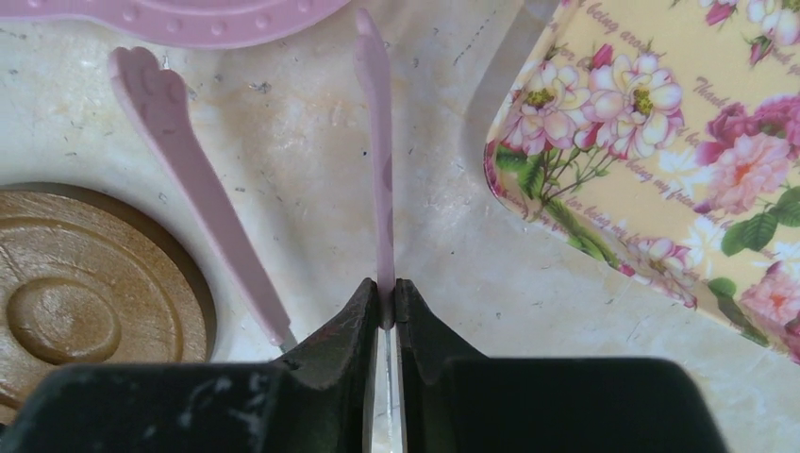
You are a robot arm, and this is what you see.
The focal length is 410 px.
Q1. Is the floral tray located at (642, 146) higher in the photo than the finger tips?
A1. yes

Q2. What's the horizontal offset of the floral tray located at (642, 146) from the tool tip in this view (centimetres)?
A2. right 9.6 cm

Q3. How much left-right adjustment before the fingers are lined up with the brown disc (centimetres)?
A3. left 11.0 cm

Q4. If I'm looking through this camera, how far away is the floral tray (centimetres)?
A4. approx. 15.2 cm

